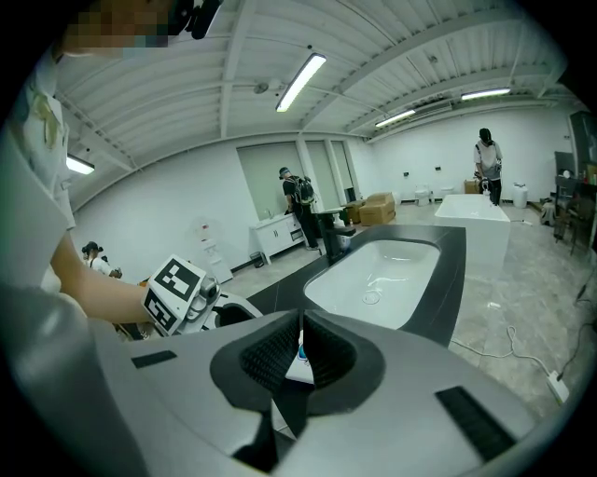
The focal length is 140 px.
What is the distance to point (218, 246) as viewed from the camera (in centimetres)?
268.2

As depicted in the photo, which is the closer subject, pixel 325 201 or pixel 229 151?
pixel 229 151

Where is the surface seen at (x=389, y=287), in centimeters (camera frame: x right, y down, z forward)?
(33.3, 18.1, 46.3)

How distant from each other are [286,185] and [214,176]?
154.9 centimetres

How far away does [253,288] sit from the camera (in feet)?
7.01

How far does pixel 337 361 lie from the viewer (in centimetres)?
6.4

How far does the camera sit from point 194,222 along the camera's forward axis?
2.41m

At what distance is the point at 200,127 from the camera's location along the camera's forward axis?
6.138 ft

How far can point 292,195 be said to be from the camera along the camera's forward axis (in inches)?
105.68

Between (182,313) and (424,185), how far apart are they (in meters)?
5.79

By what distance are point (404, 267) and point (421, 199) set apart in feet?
15.84

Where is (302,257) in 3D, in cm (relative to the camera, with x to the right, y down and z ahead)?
(4.0, 35.4, 270.8)

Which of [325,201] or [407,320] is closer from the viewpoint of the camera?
[407,320]

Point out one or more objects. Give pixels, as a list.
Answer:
- bottle [301,362]

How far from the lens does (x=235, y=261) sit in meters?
2.87

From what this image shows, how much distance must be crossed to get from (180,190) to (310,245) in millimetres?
2910

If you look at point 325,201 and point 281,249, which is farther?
point 325,201

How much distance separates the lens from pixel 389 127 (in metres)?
3.68
